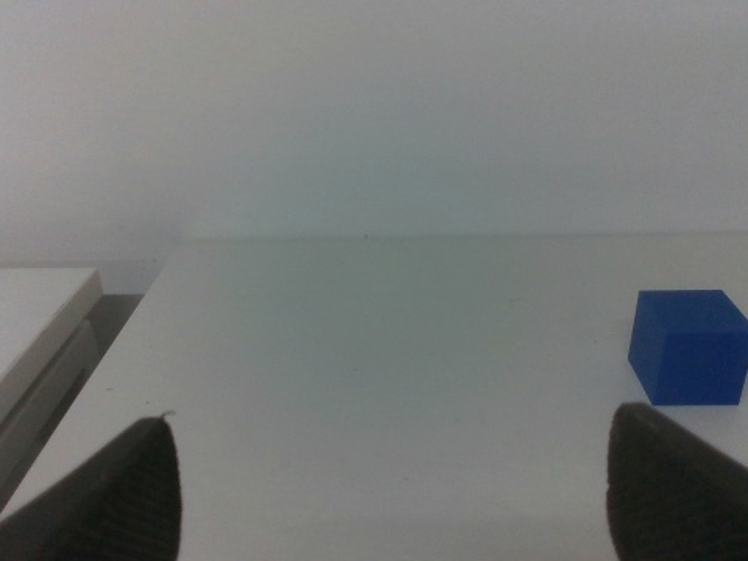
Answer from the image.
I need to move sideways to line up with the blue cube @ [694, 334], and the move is 17 cm to the right.
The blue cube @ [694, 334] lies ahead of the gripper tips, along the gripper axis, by 25 cm.
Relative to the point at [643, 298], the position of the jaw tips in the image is lower.
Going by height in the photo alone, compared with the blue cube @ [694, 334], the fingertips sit lower.
